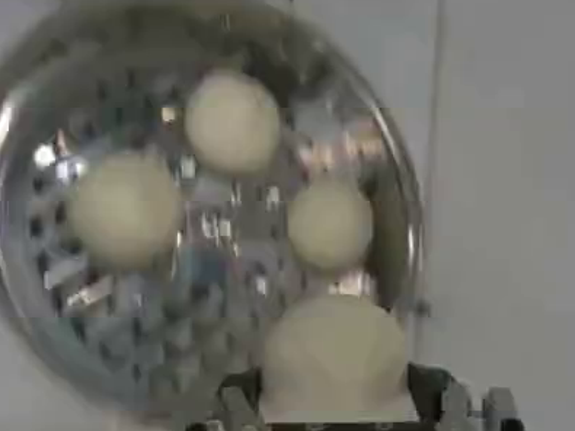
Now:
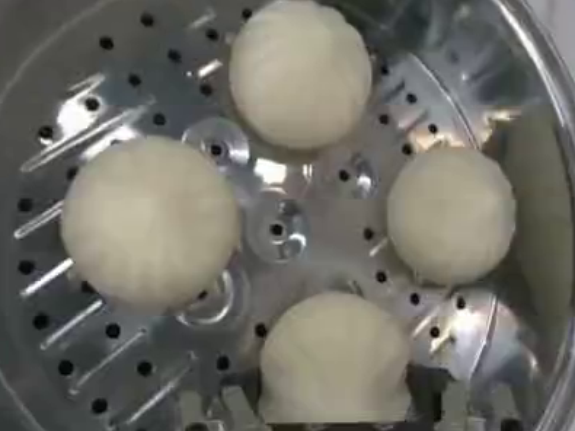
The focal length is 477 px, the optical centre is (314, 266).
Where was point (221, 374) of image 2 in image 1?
[164, 317]
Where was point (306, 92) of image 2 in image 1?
[236, 133]
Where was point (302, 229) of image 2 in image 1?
[229, 227]
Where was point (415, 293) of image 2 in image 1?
[305, 277]
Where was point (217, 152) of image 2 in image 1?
[173, 169]
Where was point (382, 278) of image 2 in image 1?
[281, 262]
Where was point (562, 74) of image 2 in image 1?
[400, 138]
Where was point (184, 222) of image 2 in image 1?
[151, 204]
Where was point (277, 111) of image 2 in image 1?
[216, 143]
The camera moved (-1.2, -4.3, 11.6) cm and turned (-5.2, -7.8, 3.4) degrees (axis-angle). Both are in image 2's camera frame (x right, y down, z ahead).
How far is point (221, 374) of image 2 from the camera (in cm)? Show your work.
Match in image 1: (164, 317)
Lens distortion: small
With the camera's turn undone = (164, 317) rotated by (5.2, 7.8, -3.4) degrees = (235, 279)
Parallax in y = 279 − 374 = -95 px
Pixels from centre = 279 − 266 = 13 px
Depth = (focal length × move down − pixels from centre × move ahead) ÷ parallax = (477 × (-4.3) − 13 × 11.6) ÷ (-95) = (-2051.1 − 150.8) ÷ (-95) = -2201.9 ÷ (-95) = 23.2 cm
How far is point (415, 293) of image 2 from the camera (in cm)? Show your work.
Match in image 1: (305, 277)
Lens distortion: small
With the camera's turn undone = (305, 277) rotated by (5.2, 7.8, -3.4) degrees = (370, 232)
Parallax in y = 232 − 293 = -61 px
Pixels from centre = 232 − 266 = -34 px
Depth = (focal length × move down − pixels from centre × move ahead) ÷ parallax = (477 × (-4.3) − (-34) × 11.6) ÷ (-61) = (-2051.1 − (-394.4)) ÷ (-61) = -1656.7 ÷ (-61) = 27.2 cm
